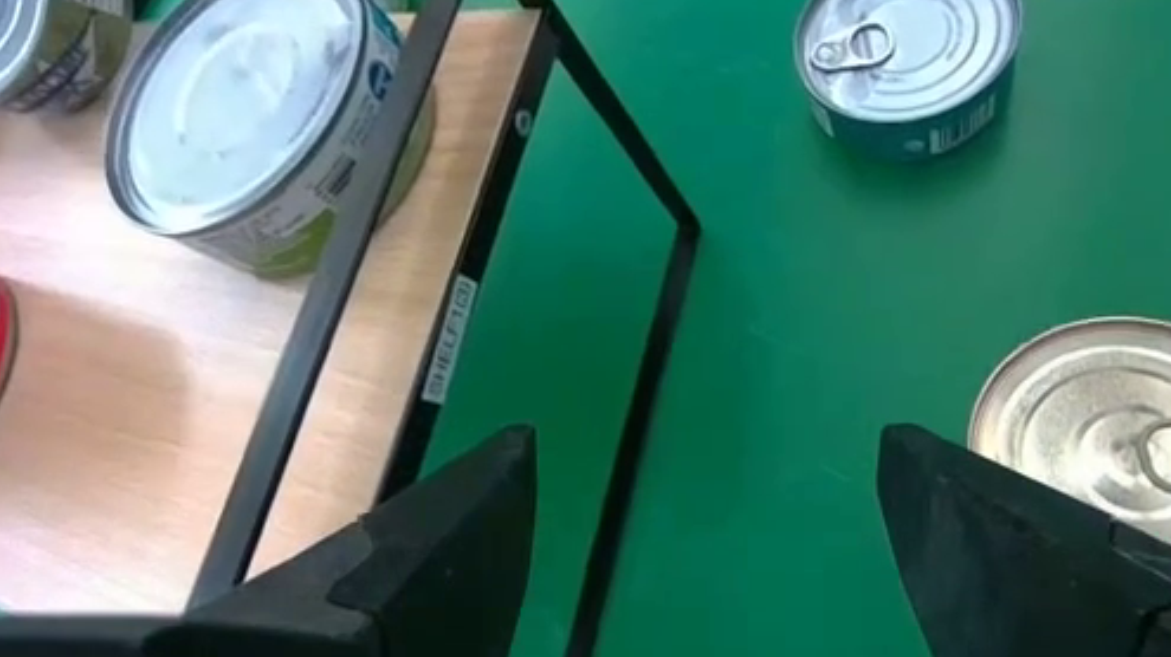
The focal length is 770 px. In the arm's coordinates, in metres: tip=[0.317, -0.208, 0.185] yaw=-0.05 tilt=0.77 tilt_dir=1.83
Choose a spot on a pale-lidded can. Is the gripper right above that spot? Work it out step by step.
Pale-lidded can: at (1148, 440)
Going straight down, the gripper lands at: (823, 557)
Offset right in the picture ≈ 0.097 m
Offset up in the picture ≈ 0.025 m
Picture right, in the arm's axes = (cos(yaw), sin(yaw)) = (cos(-0.05), sin(-0.05)) = (0.999, -0.050)
Picture up, in the arm's axes = (-sin(yaw), cos(yaw)) = (0.050, 0.999)
Move = offset right * picture right + offset up * picture up = 0.097 * (0.999, -0.050) + 0.025 * (0.050, 0.999) = (0.098, 0.020) m
Target = tip + move = (0.317, -0.208) + (0.098, 0.020) = (0.415, -0.188) m
Distance to move = sqrt(0.098^2 + 0.020^2) = 0.100 m
Lined up (within 0.02 m)? 0.100 >= 0.02, so no
